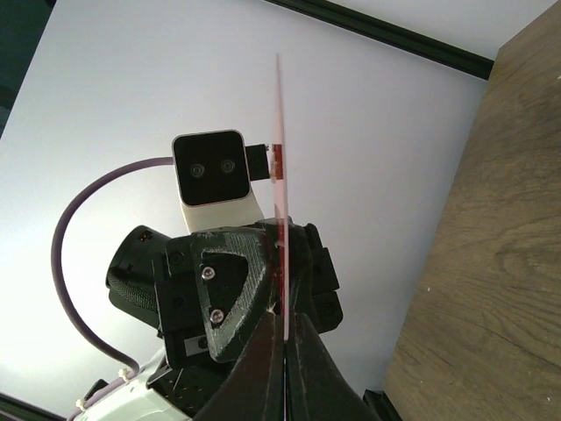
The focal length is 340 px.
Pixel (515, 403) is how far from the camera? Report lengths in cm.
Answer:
About 33.9 cm.
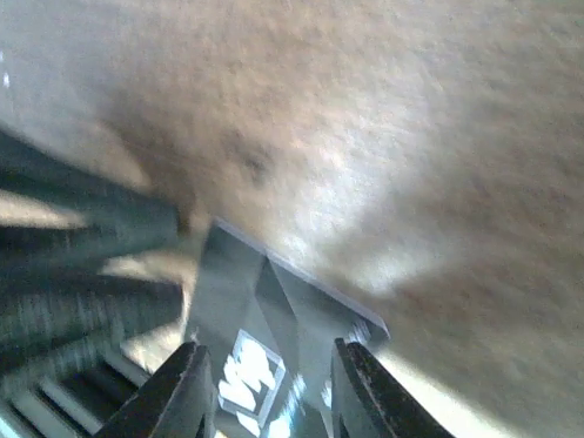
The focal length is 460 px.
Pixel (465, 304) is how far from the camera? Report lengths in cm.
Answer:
About 9.4 cm.
